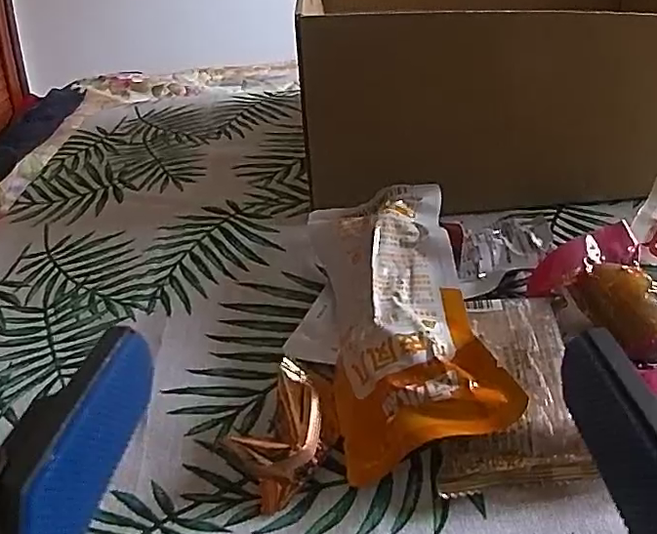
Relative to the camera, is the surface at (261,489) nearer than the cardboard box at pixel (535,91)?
yes
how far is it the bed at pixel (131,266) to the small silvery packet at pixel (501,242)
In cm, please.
I get 19.9cm.
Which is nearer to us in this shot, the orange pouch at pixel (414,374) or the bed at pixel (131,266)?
The orange pouch is closer to the camera.
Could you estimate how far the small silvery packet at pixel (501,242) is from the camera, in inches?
Close to 11.6in.
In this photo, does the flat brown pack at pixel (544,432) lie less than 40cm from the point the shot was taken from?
yes
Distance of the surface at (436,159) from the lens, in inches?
Its depth is about 12.9in.
